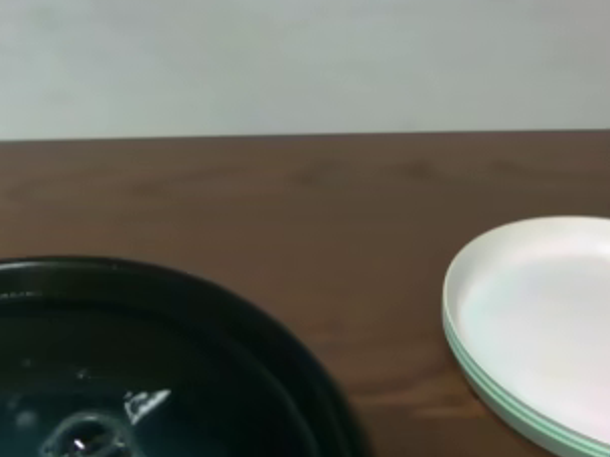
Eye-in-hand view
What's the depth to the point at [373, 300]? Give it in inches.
About 15.8 in from the camera.
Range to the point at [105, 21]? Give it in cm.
I'd estimate 55.7 cm.
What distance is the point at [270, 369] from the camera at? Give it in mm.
Maybe 334 mm.
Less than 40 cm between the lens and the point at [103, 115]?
no
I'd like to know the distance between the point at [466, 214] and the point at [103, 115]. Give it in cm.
That's roughly 33.9 cm.
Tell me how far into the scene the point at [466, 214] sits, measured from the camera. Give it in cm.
Around 49.2 cm.
